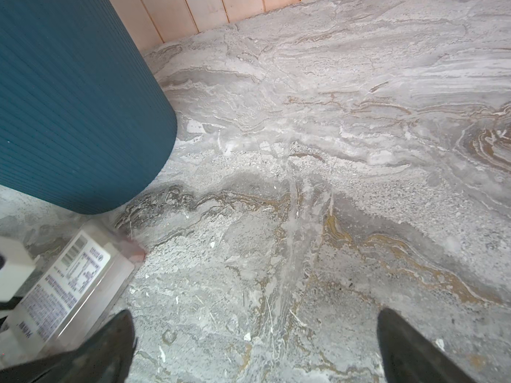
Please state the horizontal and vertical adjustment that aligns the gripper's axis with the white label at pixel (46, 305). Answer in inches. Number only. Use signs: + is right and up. (-7.4, -4.2)
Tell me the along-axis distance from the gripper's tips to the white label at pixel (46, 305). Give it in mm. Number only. 93
